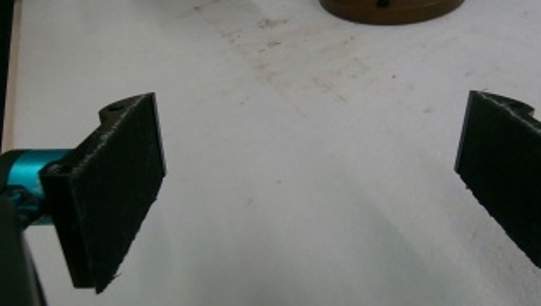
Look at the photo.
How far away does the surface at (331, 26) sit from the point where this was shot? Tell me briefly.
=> Somewhere near 24.5 centimeters.
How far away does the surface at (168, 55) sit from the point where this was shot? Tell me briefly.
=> Somewhere near 25.2 centimeters.
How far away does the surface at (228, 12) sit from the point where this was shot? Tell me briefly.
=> Somewhere near 28.6 centimeters.
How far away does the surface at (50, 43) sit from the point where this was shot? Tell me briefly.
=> Somewhere near 29.8 centimeters.
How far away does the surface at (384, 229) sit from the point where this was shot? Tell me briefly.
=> Somewhere near 13.5 centimeters.
